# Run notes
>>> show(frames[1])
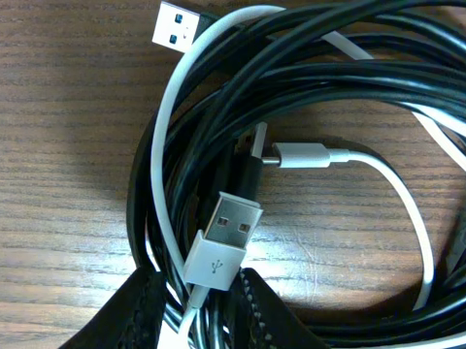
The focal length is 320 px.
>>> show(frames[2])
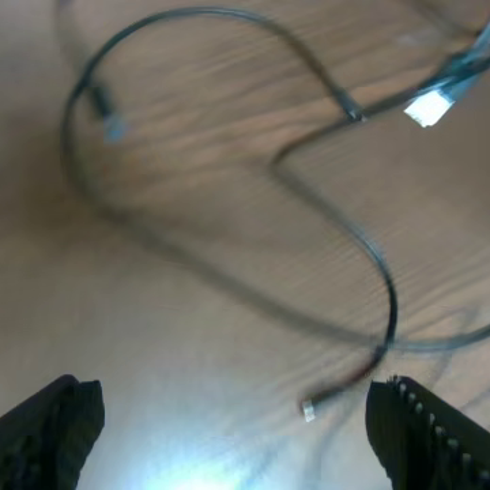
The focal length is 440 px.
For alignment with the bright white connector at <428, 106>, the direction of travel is right.
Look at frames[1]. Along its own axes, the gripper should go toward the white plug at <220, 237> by 0.8 centimetres to the right and 2.0 centimetres up.
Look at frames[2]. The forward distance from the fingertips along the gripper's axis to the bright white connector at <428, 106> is 33.3 centimetres.
